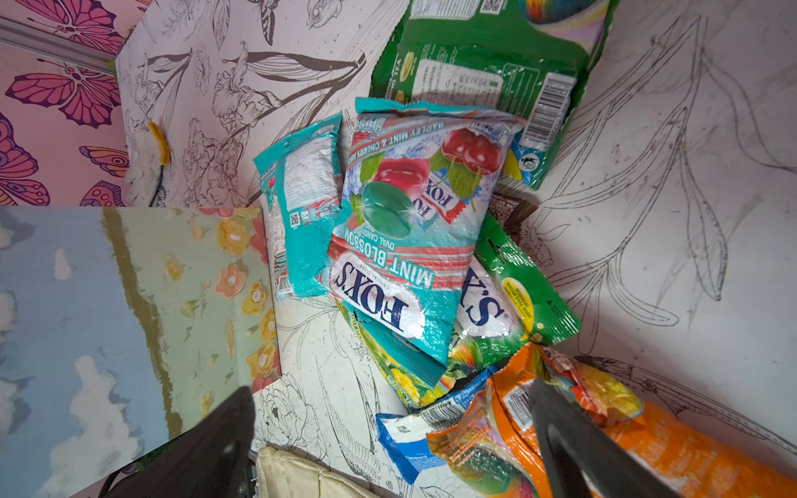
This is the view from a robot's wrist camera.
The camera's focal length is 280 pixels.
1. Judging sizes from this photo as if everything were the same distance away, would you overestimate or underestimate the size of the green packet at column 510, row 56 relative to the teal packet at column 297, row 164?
Overestimate.
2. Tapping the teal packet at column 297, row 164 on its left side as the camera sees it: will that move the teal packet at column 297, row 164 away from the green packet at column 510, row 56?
No.
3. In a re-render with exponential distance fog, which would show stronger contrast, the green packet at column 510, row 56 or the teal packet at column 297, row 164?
The green packet.
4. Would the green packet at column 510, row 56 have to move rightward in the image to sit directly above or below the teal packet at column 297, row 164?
No.
